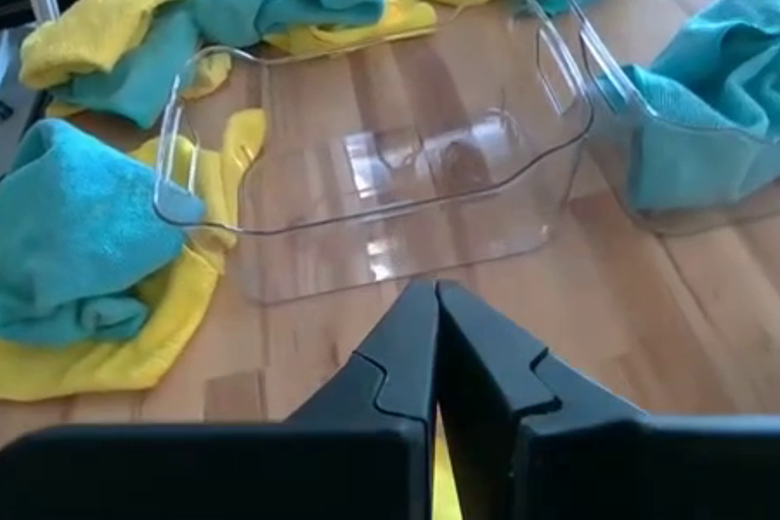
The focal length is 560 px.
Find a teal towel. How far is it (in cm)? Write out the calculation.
Location: (66, 240)
Opposite edges: (19, 341), (121, 154)
Size in pixels = √((121 - 19)² + (341 - 154)²) = 213 px
Actual size ≈ 13.9 cm
Distance = focal length · actual size / size in pixels = 560 · 13.9 / 213 = 36.5 cm
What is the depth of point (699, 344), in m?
0.323
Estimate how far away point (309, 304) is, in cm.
38.3
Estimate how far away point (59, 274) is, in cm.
34.3
